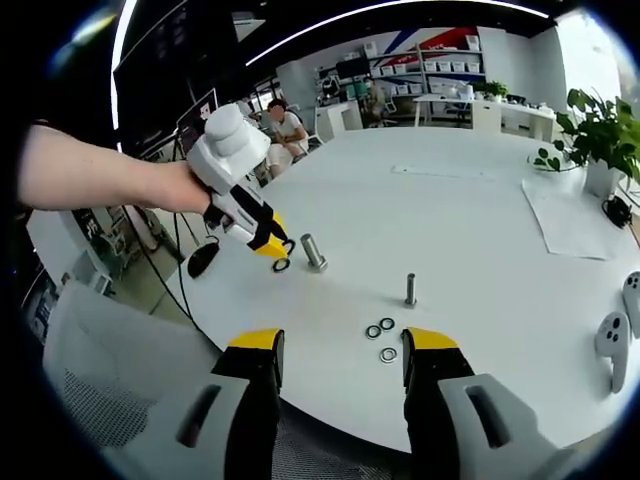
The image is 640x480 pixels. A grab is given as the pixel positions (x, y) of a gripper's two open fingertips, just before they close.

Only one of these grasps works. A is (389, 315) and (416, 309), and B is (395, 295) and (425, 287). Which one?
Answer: B

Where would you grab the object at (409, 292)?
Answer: [[397, 294], [422, 288]]

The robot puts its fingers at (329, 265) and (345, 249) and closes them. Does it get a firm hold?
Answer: No

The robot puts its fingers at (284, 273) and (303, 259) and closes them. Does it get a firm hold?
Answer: No

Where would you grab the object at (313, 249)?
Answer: [[300, 257], [323, 247]]

